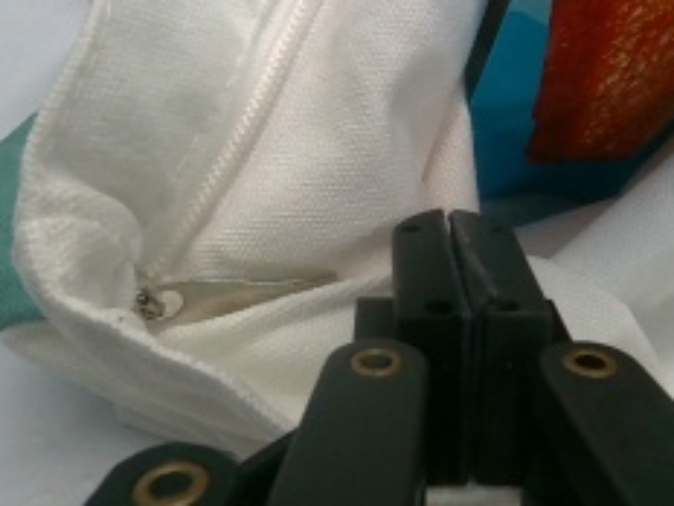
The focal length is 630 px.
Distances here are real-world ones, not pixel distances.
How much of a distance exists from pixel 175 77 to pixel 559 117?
8.7 cm

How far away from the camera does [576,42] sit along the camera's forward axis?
0.123 metres

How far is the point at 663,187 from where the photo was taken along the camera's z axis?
0.454ft

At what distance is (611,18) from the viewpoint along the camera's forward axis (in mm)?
119

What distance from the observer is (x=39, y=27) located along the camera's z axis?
0.206m

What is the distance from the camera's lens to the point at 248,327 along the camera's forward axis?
0.368ft

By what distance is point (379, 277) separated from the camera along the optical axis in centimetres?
12.1

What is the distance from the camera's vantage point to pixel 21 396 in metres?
0.147

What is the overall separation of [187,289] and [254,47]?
4.3 cm

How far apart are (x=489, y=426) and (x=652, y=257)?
3.04 inches

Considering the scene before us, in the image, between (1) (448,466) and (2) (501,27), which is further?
(2) (501,27)

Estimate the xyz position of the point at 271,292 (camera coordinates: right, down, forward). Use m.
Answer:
(-0.012, 0.007, 0.119)

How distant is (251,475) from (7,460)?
9.8 cm

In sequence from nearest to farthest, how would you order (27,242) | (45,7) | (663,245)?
(27,242)
(663,245)
(45,7)

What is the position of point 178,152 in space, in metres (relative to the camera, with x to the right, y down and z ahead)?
(-0.025, -0.016, 0.106)

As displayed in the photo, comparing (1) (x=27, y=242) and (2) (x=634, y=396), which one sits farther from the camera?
(1) (x=27, y=242)

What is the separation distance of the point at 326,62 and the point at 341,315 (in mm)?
47

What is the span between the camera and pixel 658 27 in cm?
12.5

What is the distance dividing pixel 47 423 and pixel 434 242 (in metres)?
0.098

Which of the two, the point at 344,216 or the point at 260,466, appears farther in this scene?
the point at 344,216

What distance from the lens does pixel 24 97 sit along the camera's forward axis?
0.627 feet

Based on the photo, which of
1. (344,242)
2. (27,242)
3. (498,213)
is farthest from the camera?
(498,213)

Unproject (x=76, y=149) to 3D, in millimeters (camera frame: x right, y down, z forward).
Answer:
(-38, -15, 99)
